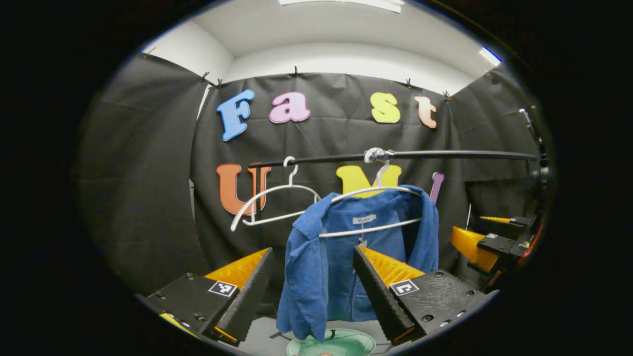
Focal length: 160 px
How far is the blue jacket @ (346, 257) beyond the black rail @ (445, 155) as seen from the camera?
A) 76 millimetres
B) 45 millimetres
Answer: A
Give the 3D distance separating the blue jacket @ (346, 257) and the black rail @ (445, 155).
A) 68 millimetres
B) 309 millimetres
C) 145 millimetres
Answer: B
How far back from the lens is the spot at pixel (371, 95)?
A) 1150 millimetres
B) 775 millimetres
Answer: B
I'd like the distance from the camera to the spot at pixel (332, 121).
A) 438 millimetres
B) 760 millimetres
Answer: B
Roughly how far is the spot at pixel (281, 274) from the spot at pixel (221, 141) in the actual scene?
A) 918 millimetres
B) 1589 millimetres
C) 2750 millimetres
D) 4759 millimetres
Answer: A
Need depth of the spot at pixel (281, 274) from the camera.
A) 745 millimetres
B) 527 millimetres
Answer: A
